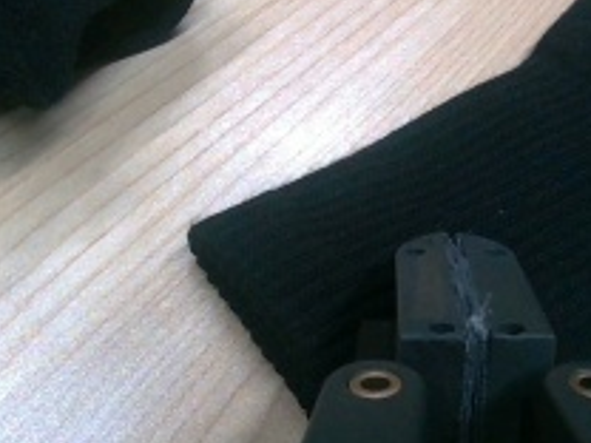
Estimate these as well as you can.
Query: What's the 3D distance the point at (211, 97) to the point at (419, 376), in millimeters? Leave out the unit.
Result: 90
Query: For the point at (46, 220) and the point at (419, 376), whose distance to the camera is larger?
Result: point at (46, 220)
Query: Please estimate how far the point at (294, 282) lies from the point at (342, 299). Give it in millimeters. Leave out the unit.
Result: 16
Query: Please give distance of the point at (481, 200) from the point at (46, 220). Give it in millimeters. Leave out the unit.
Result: 83
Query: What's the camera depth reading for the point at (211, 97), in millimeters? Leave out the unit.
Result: 141
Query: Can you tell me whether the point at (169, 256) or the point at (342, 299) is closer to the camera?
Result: point at (342, 299)
